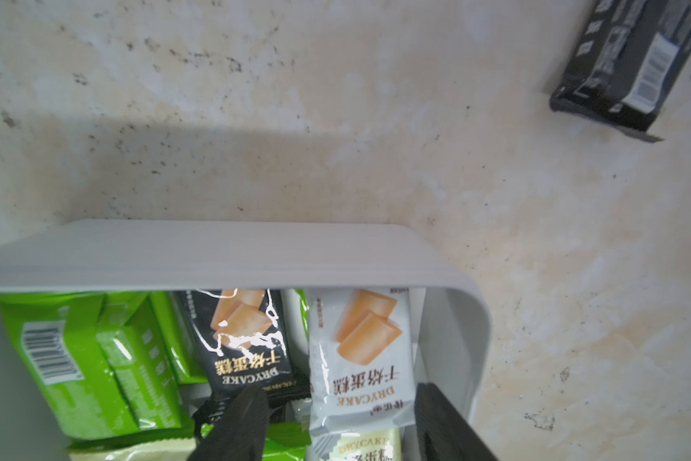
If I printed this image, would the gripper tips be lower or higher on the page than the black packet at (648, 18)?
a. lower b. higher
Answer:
a. lower
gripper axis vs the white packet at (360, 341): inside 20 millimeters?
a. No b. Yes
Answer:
b. Yes
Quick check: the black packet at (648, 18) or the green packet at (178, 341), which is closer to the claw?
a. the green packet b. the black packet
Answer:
a. the green packet
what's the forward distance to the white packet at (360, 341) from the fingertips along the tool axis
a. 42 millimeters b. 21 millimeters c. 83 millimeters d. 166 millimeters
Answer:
b. 21 millimeters
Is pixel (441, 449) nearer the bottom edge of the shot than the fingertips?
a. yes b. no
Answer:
a. yes
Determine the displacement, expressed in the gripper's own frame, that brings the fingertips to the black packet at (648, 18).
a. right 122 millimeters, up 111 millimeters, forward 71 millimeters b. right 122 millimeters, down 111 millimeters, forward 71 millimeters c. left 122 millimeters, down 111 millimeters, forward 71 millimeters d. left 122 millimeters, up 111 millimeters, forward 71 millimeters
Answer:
a. right 122 millimeters, up 111 millimeters, forward 71 millimeters
